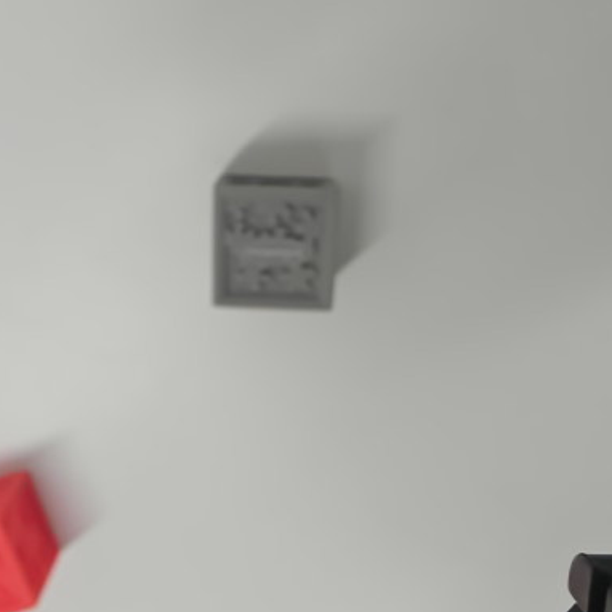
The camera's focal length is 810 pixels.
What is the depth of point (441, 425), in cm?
43.4
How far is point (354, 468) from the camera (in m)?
0.442
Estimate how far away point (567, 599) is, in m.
0.463
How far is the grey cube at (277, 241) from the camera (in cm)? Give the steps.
Actual size ≈ 5.2 cm
Edges: (215, 240), (334, 243)
Size in the image = √((334 - 215)² + (243 - 240)²) = 119 px
Depth = focal length × actual size / size in the image = 810 × 5.2 / 119 = 35.4 cm
